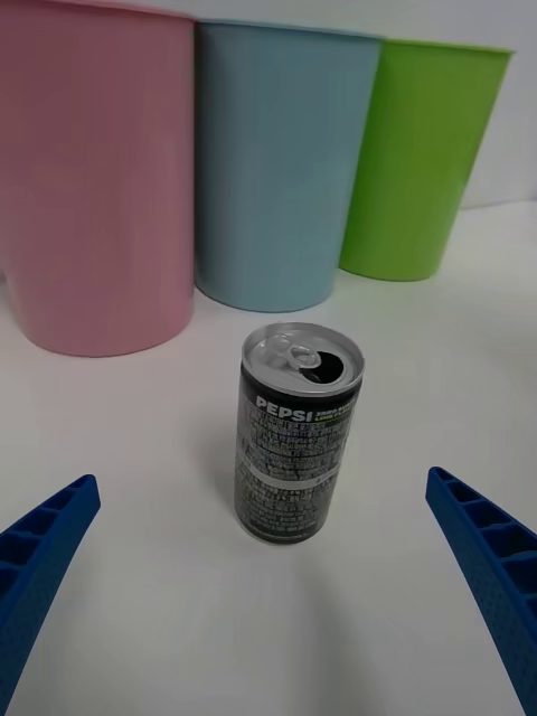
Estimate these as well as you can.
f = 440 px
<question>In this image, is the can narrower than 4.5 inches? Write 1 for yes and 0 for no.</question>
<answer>1</answer>
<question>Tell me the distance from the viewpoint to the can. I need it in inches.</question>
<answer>Roughly 7.2 inches from the viewpoint.</answer>
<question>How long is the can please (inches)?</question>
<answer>My estimate is 4.4 inches.</answer>
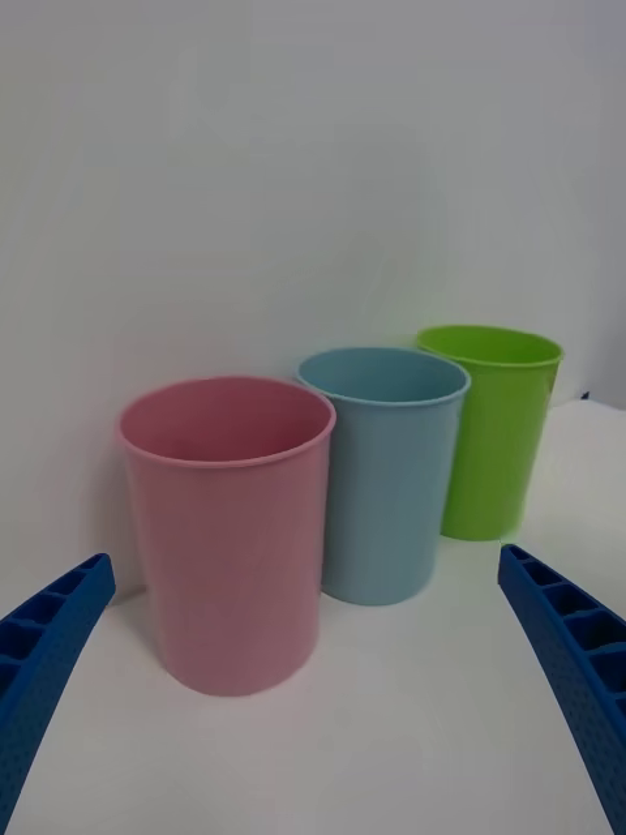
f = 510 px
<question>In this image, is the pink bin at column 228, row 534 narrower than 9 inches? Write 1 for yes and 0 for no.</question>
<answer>1</answer>
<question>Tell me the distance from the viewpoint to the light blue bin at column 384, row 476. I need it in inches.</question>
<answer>Roughly 17.6 inches from the viewpoint.</answer>
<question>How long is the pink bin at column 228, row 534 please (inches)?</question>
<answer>My estimate is 10.5 inches.</answer>
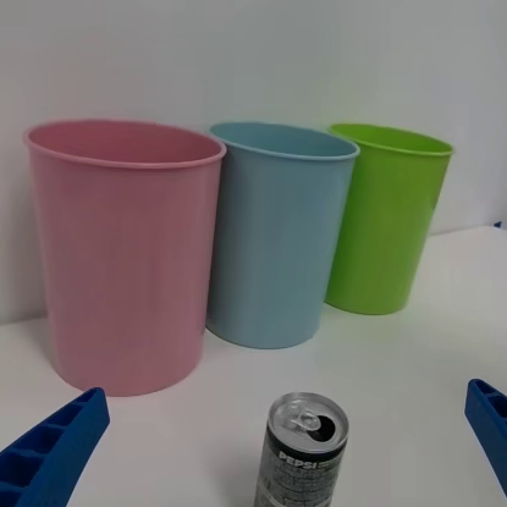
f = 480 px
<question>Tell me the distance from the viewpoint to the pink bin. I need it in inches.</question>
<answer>Roughly 14.9 inches from the viewpoint.</answer>
